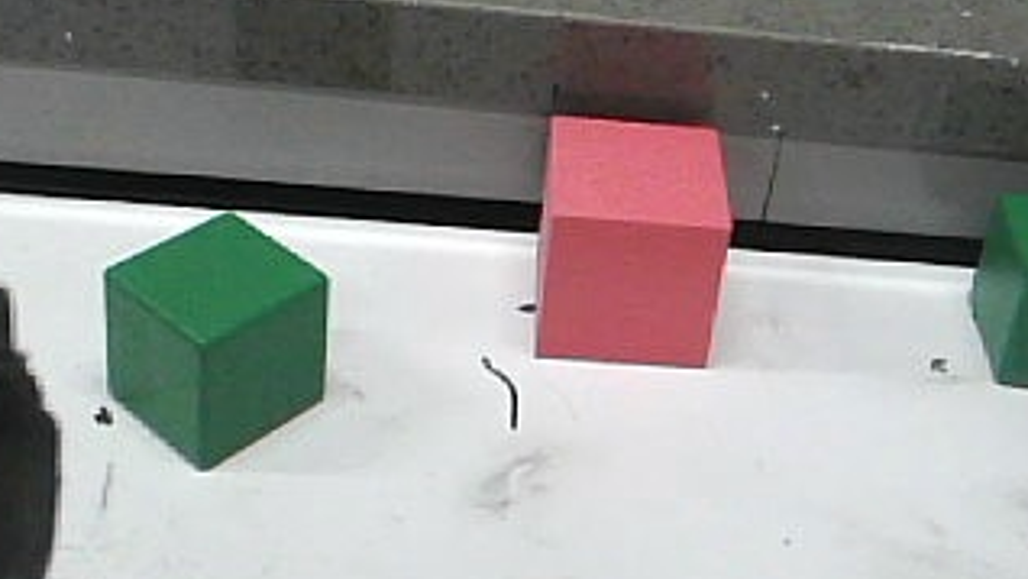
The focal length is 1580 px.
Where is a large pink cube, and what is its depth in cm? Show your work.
Position in the image: (635, 234)
Opposite edges: (626, 359), (643, 123)
Size in pixels = √((643 - 626)² + (359 - 123)²) = 237 px
Real size ≈ 8.1 cm
Depth = focal length · real size / size in pixels = 1580 · 8.1 / 237 = 54.0 cm
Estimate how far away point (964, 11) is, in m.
0.595
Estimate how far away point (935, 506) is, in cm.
50.3
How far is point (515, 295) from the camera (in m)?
0.566
